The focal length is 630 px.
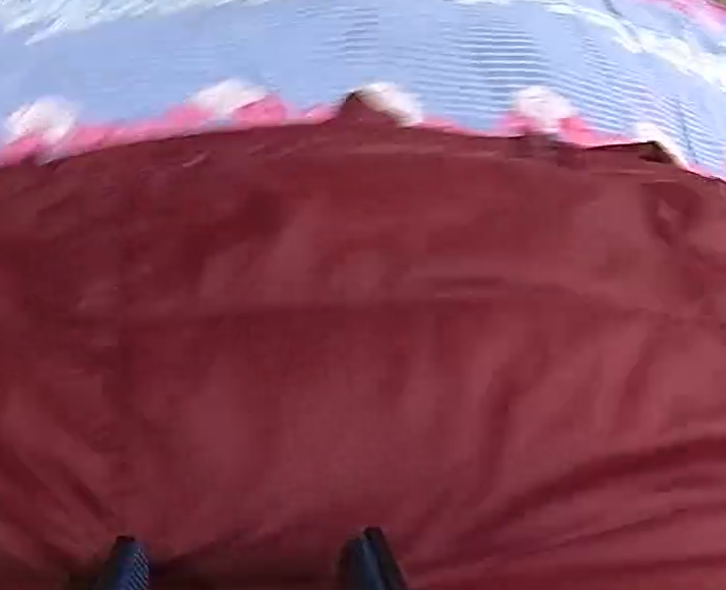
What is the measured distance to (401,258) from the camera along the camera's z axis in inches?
6.79

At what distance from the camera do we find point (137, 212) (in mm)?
177

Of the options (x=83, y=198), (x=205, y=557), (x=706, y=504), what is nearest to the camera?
(x=205, y=557)

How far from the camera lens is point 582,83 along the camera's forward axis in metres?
0.413

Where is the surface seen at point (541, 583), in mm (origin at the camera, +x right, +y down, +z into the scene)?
(42, 61, 124)

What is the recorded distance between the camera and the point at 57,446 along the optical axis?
0.409ft

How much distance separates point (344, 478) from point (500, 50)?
368 millimetres

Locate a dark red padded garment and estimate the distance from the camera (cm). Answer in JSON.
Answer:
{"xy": [350, 359], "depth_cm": 14.8}

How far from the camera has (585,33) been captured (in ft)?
1.500

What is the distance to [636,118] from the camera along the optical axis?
41.0 centimetres

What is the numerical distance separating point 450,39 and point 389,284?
11.98 inches

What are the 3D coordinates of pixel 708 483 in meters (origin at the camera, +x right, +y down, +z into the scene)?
(0.095, 0.045, 0.144)

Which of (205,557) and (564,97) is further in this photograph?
(564,97)

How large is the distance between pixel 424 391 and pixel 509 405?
21mm

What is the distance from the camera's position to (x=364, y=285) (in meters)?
0.165

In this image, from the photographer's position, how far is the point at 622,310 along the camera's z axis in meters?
0.175

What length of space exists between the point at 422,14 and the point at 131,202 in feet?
1.045

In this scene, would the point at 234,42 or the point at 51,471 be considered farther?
the point at 234,42
